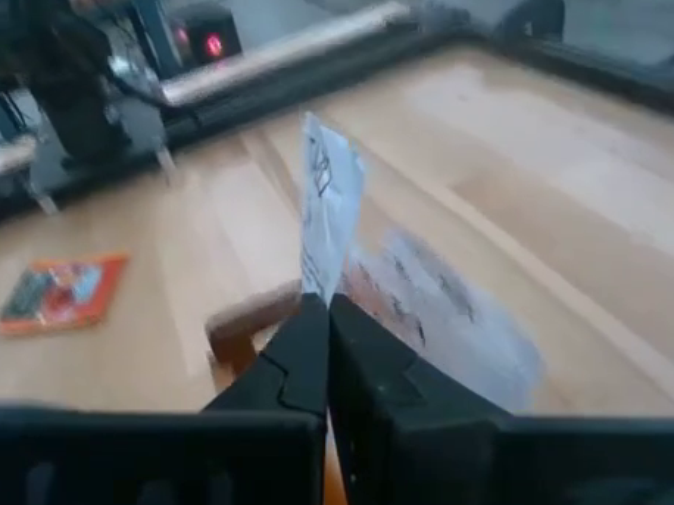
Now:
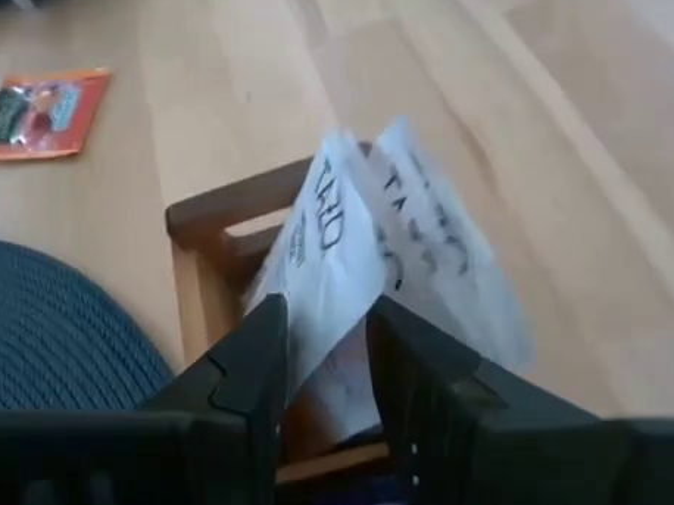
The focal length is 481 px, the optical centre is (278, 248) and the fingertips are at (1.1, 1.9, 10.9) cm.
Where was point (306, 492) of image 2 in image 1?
out of view
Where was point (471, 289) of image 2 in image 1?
[484, 331]
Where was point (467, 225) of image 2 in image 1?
[467, 287]
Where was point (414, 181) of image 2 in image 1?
[414, 264]
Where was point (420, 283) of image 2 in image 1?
[439, 334]
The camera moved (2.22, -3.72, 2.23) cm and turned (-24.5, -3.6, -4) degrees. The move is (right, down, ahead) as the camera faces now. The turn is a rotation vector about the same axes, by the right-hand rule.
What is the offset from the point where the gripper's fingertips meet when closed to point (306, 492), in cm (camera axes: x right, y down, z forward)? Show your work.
Match in image 1: out of view, so can't triangulate
Depth ≈ 12.4 cm
Right of the camera = (x − centre x) × depth / focal length = (306 − 278) × 12.4 / 481 = 0.7 cm
Down from the camera = (y − centre y) × depth / focal length = (492 − 248) × 12.4 / 481 = 6.3 cm
From the fingertips = (right, down, depth) − fingertips = (0.7, 6.3, 12.4) − (1.1, 1.9, 10.9) = (-0.4, 4.4, 1.5) cm
Between the fingers? no
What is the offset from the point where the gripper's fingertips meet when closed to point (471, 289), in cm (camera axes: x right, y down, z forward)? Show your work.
Match in image 1: (484, 331)
Lens distortion: small
Without the rotation = (484, 331) rotated by (24.5, 3.6, 4) degrees = (525, 137)
Shift in y = 137 − 289 = -152 px
Pixels from centre = 137 − 248 = -111 px
Depth = (focal length × move down − pixels from centre × move ahead) / shift = (481 × (-3.72) − (-111) × 2.23) / (-152) = (-1789.32 − (-247.53)) / (-152) = -1541.79 / (-152) = 10.1 cm
Right of the camera = (x − centre x) × depth / focal length = (471 − 278) × 10.1 / 481 = 4.1 cm
Down from the camera = (y − centre y) × depth / focal length = (289 − 248) × 10.1 / 481 = 0.9 cm
From the fingertips = (right, down, depth) − fingertips = (4.1, 0.9, 10.1) − (1.1, 1.9, 10.9) = (3.0, -1.0, -0.8) cm
Between the fingers? maybe
